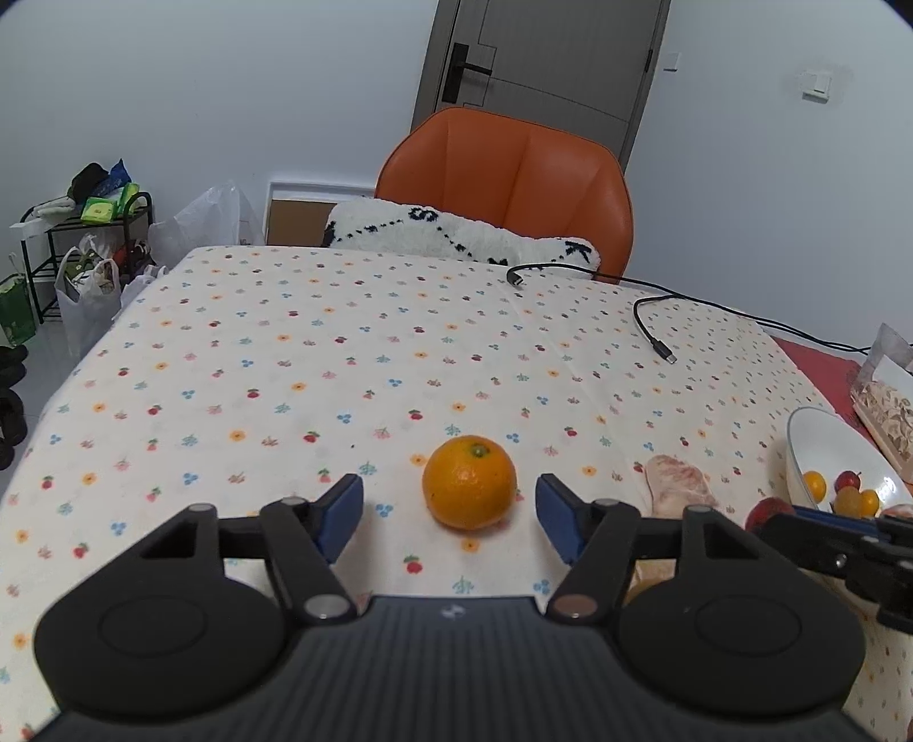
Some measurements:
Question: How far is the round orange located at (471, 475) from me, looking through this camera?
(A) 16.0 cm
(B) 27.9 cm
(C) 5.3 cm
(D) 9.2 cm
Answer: (A) 16.0 cm

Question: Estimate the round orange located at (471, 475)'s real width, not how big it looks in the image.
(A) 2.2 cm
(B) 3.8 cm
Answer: (B) 3.8 cm

